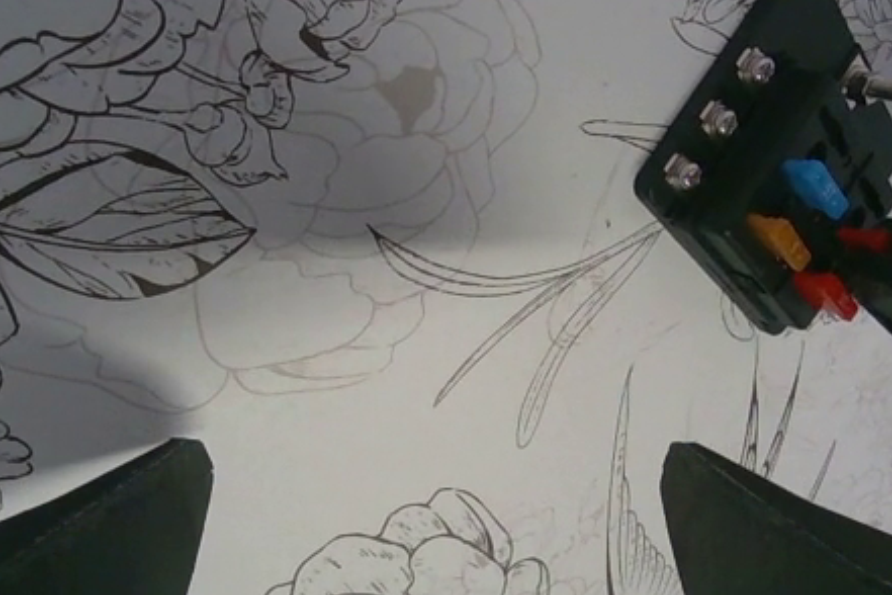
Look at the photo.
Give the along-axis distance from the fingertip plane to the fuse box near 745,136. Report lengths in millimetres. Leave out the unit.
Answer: 83
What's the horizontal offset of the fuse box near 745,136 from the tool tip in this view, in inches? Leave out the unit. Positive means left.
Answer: -3.2
